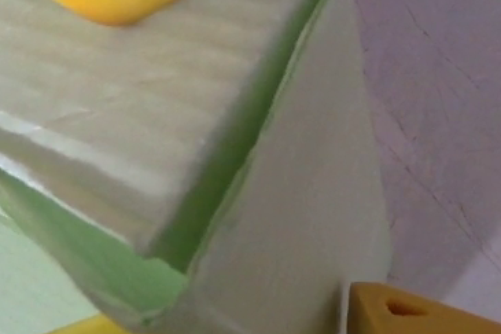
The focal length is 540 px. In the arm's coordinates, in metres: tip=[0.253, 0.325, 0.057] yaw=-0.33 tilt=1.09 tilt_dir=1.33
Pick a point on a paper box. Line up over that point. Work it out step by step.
Paper box: pixel (184, 154)
Going straight down, the gripper lands at: (274, 315)
Gap right in the image ≈ 0.001 m
Gap up in the image ≈ 0.000 m
Image right, in the arm's axes = (cos(yaw), sin(yaw)) = (cos(-0.33), sin(-0.33)) = (0.946, -0.324)
Image up, in the arm's axes = (-sin(yaw), cos(yaw)) = (0.324, 0.946)
Move = gap right * image right + gap up * image up = 0.001 * (0.946, -0.324) + 0.000 * (0.324, 0.946) = (0.001, 0.000) m
New position = tip + move = (0.253, 0.325) + (0.001, 0.000) = (0.254, 0.325) m
Length of the move = sqrt(0.001^2 + 0.000^2) = 0.001 m
Already lined up (within 0.02 m)? 0.001 < 0.02, so yes
